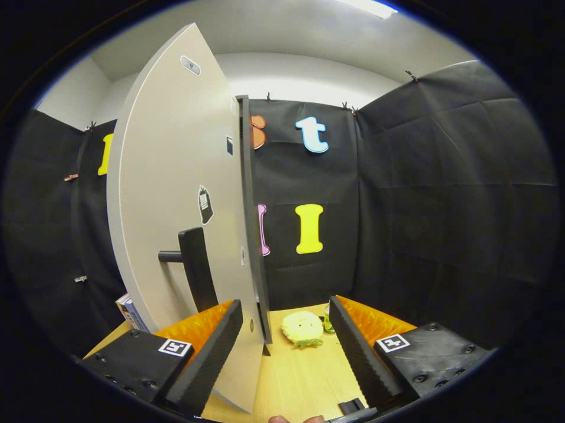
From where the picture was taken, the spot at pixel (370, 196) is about 104.0 centimeters away.
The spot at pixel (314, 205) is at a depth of 106.1 centimeters.
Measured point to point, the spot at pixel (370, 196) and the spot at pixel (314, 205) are 33.9 centimeters apart.
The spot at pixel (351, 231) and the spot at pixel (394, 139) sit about 66.4 centimeters from each other.
